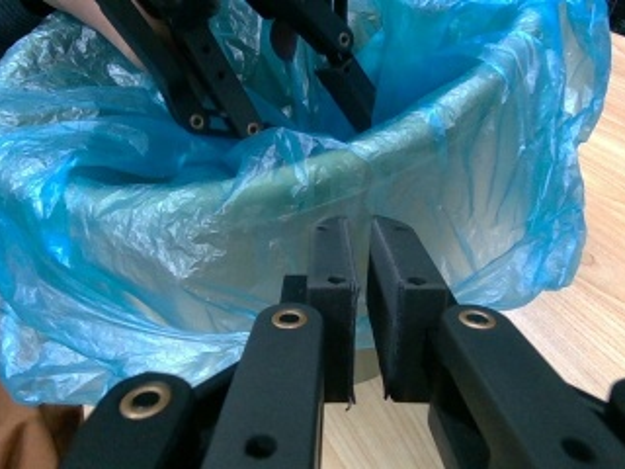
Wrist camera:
In this picture, how far from the camera is the spot at (49, 426)? Roughly is fine. 12 inches
In this picture, how far from the camera is the spot at (600, 368)? Roughly is fine. 10 inches
In this picture, how far from the camera is the spot at (456, 419)? Roughly is fine. 3 inches
In this picture, how far from the camera is the spot at (600, 225)? Roughly is fine. 12 inches
In this picture, how far from the camera is the spot at (387, 315)? Roughly is fine. 3 inches
In this picture, how far from the camera is the spot at (340, 26)? Roughly is fine. 7 inches
Length of the straight line joining the spot at (600, 368) and the spot at (600, 225)? Roughly is fine. 4 inches
